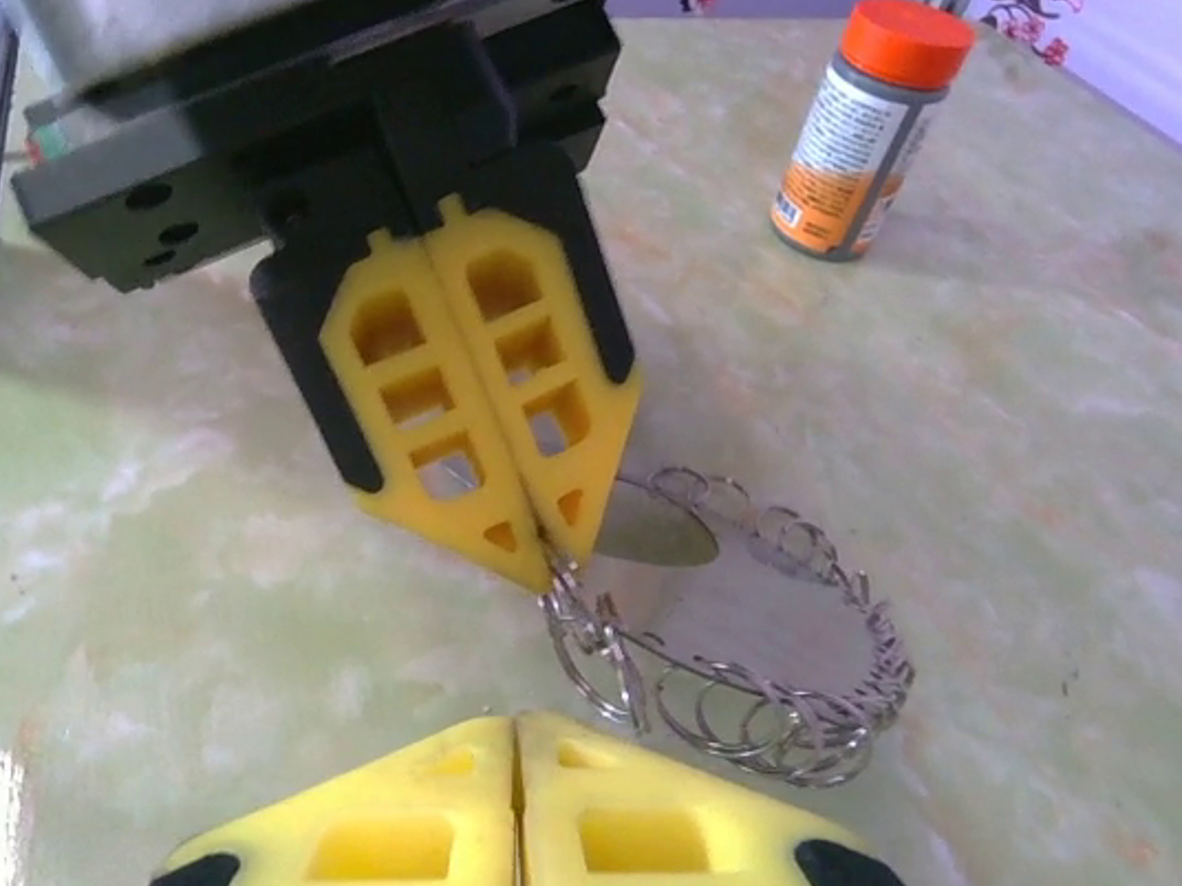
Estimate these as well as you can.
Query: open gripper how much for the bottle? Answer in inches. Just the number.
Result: 2.0
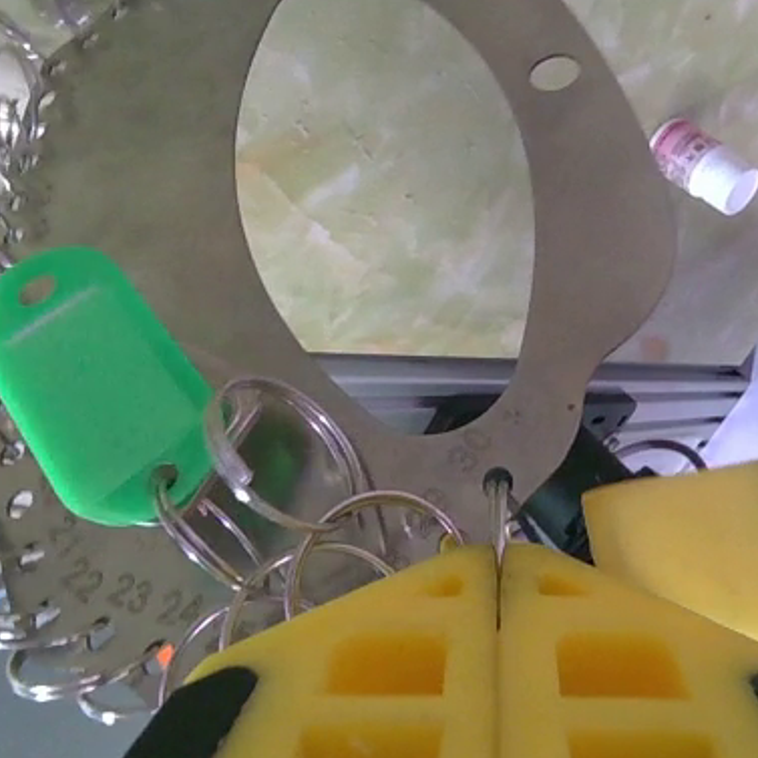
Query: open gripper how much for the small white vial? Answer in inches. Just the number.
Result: 1.1
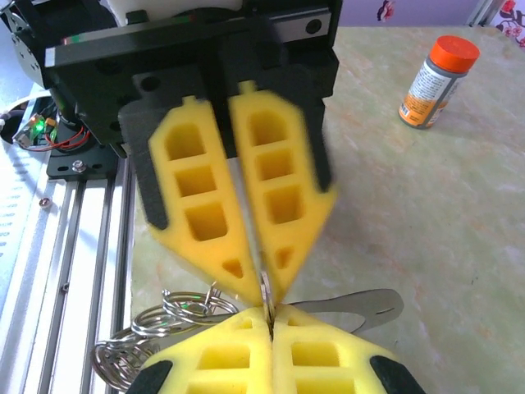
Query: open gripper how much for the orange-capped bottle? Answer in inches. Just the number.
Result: 1.9
